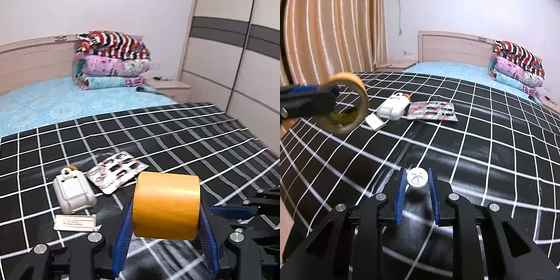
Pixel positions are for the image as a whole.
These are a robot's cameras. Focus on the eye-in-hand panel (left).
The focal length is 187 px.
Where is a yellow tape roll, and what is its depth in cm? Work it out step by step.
Pixel: (166, 205)
Edge pixels: (133, 204), (199, 208)
Size in pixels = √((199 - 133)² + (208 - 204)²) = 66 px
True size ≈ 3.9 cm
Depth = focal length · true size / size in pixels = 187 · 3.9 / 66 = 11.0 cm
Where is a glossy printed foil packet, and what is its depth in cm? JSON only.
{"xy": [117, 172], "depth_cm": 29.1}
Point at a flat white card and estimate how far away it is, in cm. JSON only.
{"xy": [75, 223], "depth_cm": 20.9}
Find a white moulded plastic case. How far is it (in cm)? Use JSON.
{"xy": [71, 194], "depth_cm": 22.2}
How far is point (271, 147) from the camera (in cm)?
164.9
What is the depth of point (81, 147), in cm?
33.2
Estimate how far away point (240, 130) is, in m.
0.523
